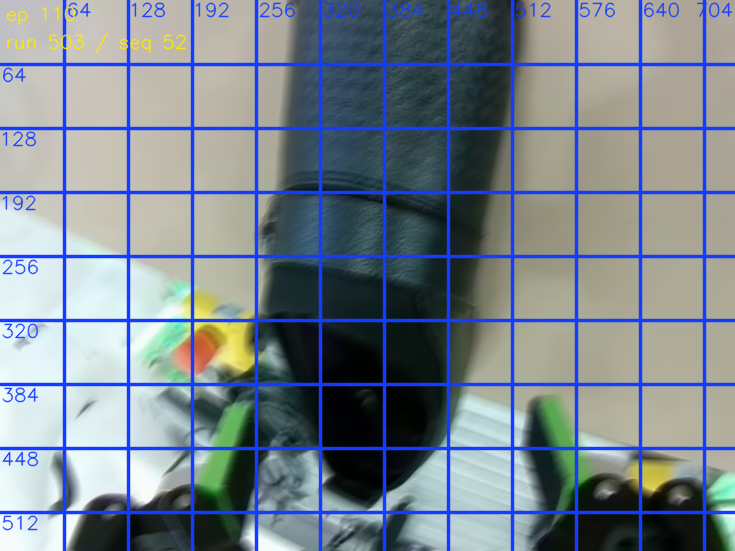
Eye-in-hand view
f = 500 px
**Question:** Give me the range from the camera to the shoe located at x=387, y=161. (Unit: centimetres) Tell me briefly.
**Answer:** 13.9 cm from the camera.

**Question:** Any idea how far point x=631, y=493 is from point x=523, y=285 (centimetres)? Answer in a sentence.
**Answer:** It comes to 14.3 cm.

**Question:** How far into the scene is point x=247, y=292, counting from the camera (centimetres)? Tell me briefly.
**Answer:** 31.3 cm.

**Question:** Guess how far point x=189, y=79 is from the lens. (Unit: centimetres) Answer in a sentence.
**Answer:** Point x=189, y=79 sits about 24.0 cm away.

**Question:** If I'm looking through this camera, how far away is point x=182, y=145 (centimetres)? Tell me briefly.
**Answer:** Depth: 26.9 cm.

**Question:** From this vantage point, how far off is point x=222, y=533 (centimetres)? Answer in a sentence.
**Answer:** The depth is 8.5 cm.

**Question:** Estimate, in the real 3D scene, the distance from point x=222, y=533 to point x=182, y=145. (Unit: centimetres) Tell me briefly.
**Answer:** About 23.5 cm apart.

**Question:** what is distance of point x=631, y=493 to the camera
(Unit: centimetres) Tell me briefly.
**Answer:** Looks like 9.0 cm.

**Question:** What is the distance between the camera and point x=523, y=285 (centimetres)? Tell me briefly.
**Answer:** About 22.6 cm from the camera.

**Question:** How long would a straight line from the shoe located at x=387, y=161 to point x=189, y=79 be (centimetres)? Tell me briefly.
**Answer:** Around 15.9 cm.

